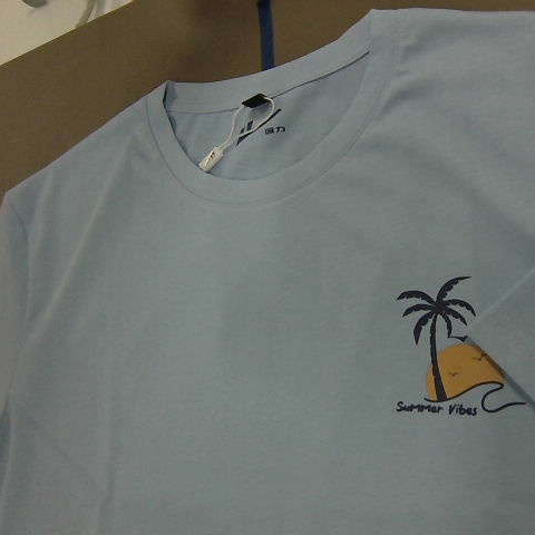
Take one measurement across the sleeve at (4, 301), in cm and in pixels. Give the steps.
Physical size ≈ 17.7 cm
Edges: (4, 198), (4, 410)
Size in the image = 410 - 198 = 212 px
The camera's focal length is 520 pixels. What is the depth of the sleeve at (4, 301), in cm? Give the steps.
Depth = focal length × physical size / size in the image = 520 × 17.7 / 212 = 43.4 cm
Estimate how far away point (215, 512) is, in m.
0.29
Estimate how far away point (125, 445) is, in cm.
32.5
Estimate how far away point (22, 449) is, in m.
0.36
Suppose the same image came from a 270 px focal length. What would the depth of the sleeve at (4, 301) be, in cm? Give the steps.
Depth = focal length × physical size / size in the image = 270 × 17.7 / 212 = 22.5 cm
